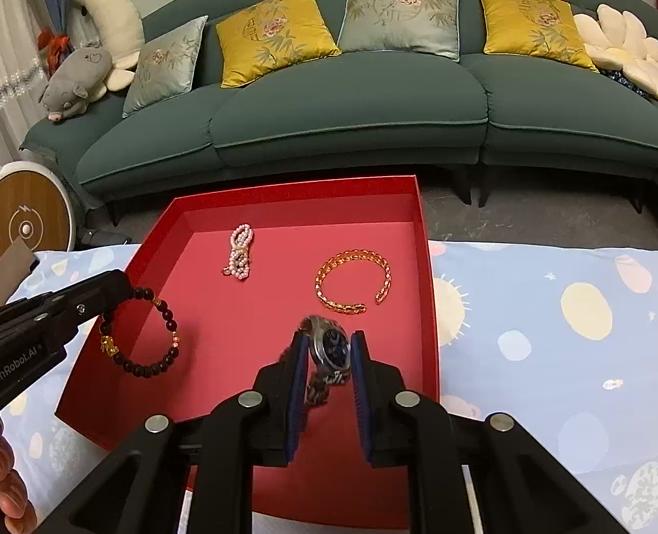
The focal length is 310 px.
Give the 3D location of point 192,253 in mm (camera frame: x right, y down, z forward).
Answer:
(-140, -13, 296)

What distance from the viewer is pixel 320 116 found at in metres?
0.653

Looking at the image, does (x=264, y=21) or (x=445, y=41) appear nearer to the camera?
(x=445, y=41)

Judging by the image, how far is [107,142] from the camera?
0.855m

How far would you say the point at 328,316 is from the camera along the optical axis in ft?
0.724

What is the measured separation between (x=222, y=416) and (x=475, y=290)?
7.67 inches

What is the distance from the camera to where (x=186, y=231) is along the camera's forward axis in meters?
0.307

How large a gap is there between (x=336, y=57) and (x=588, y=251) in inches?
36.86

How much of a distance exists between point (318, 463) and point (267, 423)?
0.105m

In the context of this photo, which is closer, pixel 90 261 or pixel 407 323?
pixel 407 323

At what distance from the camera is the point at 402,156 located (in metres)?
0.715

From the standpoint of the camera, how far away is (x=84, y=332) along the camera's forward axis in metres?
0.248

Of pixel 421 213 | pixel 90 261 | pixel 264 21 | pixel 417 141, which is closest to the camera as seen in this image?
pixel 421 213

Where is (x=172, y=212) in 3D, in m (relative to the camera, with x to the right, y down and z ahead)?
(-0.159, -0.055, 0.282)

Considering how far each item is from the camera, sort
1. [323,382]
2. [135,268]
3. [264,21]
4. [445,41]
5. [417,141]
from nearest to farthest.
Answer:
[323,382]
[135,268]
[417,141]
[445,41]
[264,21]

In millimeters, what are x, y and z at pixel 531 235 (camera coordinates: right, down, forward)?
(561, -84, 723)

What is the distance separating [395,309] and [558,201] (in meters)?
0.930

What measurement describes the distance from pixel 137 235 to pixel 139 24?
1.188 m

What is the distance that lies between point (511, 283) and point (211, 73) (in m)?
1.286

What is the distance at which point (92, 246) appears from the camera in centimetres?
104.9

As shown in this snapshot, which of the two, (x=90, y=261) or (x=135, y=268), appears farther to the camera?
(x=90, y=261)

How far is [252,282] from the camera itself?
0.256 meters

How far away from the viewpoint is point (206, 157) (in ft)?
2.548
